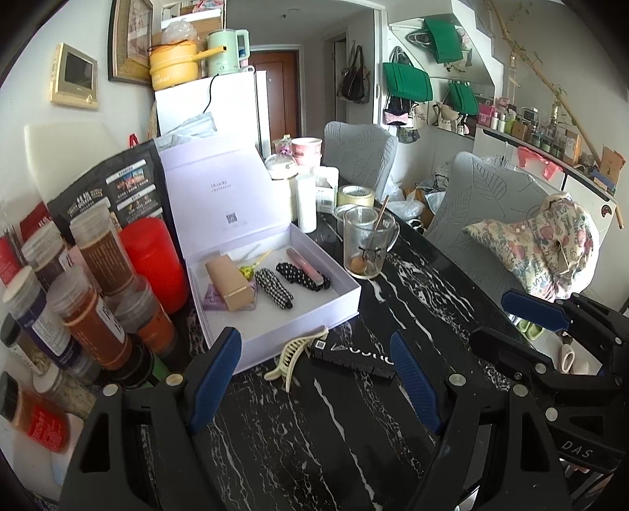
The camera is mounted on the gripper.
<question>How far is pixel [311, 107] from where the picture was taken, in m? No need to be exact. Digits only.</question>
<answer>3.05</answer>
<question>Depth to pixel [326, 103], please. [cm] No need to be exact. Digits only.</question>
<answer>274</answer>
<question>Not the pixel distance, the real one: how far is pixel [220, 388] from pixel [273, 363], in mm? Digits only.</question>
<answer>239</answer>
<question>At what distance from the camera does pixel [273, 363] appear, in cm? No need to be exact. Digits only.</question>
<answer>31</answer>
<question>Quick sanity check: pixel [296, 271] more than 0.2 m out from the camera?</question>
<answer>Yep</answer>
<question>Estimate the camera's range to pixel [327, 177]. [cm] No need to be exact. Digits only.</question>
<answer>59</answer>
